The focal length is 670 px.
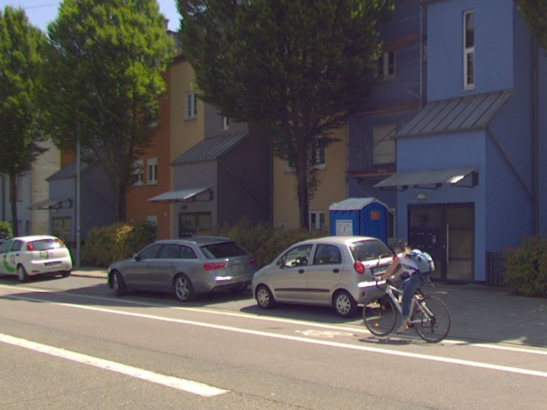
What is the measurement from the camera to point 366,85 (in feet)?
66.8

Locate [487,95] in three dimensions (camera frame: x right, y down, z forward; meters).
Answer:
(5.90, -2.94, 18.04)

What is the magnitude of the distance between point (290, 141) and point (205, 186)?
5.47 meters

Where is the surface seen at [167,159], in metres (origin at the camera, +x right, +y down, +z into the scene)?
(-4.84, -2.05, 32.08)

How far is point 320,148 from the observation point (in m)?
22.0

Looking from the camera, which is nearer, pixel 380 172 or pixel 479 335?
pixel 479 335

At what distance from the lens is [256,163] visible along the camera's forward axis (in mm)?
26085

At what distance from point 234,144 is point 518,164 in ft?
37.4

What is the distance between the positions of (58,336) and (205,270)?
6.06 meters

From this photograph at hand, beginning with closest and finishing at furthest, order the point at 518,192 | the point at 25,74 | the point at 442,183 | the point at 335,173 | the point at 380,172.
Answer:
1. the point at 442,183
2. the point at 518,192
3. the point at 380,172
4. the point at 335,173
5. the point at 25,74

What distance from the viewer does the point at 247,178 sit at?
84.8 ft

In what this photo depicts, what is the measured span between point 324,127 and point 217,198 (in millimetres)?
5416

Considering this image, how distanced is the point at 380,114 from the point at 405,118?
2.76 ft

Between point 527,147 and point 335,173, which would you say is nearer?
point 527,147

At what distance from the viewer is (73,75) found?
2735 cm

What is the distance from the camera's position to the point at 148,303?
56.0 feet

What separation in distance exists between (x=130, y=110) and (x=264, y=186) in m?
6.34

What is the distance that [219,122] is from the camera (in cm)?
2726

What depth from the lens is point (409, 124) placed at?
70.6 feet

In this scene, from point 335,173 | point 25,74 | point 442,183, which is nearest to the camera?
point 442,183

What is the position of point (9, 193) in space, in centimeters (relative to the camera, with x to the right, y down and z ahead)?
(-1627, -65, 4407)

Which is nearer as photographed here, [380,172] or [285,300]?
[285,300]

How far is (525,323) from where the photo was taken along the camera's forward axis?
11.4 meters
